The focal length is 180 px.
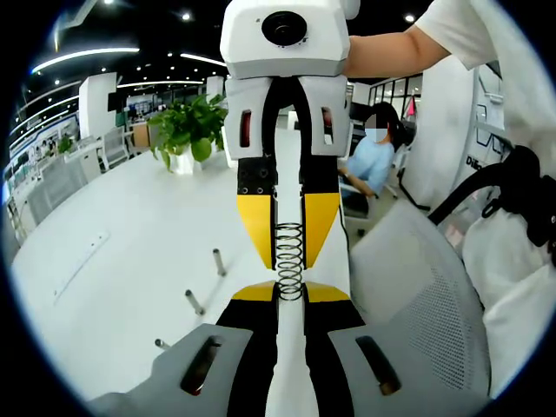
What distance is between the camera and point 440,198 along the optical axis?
169.1 cm

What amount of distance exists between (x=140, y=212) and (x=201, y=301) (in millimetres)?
347

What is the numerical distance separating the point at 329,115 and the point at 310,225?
69mm

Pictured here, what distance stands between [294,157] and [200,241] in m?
0.65

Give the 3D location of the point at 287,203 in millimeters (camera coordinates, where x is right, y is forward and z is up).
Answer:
(2, 505, -1)

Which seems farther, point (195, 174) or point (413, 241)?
point (195, 174)

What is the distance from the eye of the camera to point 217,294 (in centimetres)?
25.2

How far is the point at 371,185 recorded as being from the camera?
965 mm

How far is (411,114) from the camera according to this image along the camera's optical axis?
2.10 m

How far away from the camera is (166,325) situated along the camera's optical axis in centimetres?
18.4

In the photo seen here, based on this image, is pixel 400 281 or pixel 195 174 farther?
pixel 195 174

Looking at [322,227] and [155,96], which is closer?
[322,227]

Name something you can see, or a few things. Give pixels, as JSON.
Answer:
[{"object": "spring", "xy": [289, 255]}]

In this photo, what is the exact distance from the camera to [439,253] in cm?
18.5

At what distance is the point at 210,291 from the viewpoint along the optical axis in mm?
256

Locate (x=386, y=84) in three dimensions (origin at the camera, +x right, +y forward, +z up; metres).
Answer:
(3.112, 4.257, 3.704)

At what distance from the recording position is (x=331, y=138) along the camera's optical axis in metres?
0.10

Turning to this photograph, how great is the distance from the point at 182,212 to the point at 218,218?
108mm
